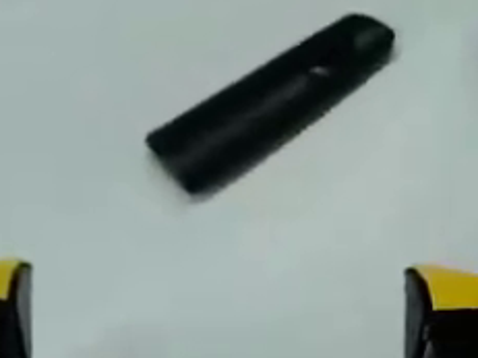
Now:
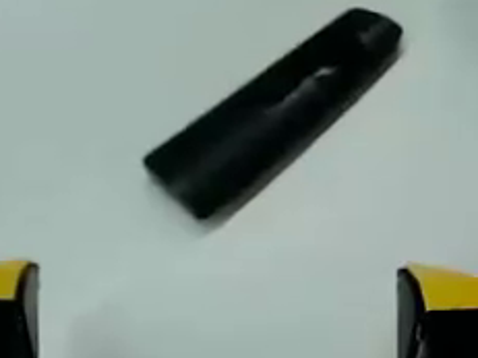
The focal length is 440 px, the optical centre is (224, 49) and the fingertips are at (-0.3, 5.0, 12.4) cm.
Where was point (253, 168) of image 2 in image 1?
[245, 151]
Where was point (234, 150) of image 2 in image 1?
[232, 133]
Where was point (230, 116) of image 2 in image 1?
[230, 104]
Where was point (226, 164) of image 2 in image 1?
[223, 144]
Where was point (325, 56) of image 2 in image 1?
[321, 56]
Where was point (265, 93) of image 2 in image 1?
[263, 85]
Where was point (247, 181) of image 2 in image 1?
[238, 161]
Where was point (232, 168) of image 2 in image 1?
[229, 149]
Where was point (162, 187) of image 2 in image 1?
[161, 163]
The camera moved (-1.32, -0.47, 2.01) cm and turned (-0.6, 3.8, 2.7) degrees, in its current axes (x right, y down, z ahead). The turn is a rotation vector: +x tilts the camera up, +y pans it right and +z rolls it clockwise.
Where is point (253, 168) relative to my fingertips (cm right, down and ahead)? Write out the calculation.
Same point in image 1: (245, 151)
Lens distortion: small
With the camera's turn undone = (245, 151) rotated by (0.6, -3.8, -2.7) degrees = (220, 146)
Disparity in x = 220 - 253 = -33 px
Pixels from centre = 220 - 224 = -4 px
Depth = (focal length * move right - pixels from centre * move ahead) / disparity = (440 * (-1.32) - (-4) * 2.01) / (-33) = (-580.8 - (-8.04)) / (-33) = -572.76 / (-33) = 17.4 cm
Right of the camera = (x - centre x) * depth / focal length = (253 - 224) * 17.4 / 440 = 1.1 cm
Down from the camera = (y - centre y) * depth / focal length = (168 - 49) * 17.4 / 440 = 4.7 cm
Offset = (right, down, depth) - fingertips = (1.1, 4.7, 17.4) - (-0.3, 5.0, 12.4) = (1.4, -0.3, 5.0) cm
Would closing now pinch that exact spot? no
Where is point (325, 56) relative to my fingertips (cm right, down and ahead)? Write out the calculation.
Same point in image 1: (321, 56)
Lens distortion: small
With the camera's turn undone = (321, 56) rotated by (0.6, -3.8, -2.7) degrees = (291, 47)
Disparity in x = 291 - 325 = -34 px
Pixels from centre = 291 - 224 = 67 px
Depth = (focal length * move right - pixels from centre * move ahead) / disparity = (440 * (-1.32) - 67 * 2.01) / (-34) = (-580.8 - 134.67) / (-34) = -715.47 / (-34) = 21.0 cm
Right of the camera: about 5.0 cm
Down from the camera: about 0.4 cm
Offset = (right, down, depth) - fingertips = (5.0, 0.4, 21.0) - (-0.3, 5.0, 12.4) = (5.3, -4.6, 8.6) cm
Would closing now pinch that exact spot? no
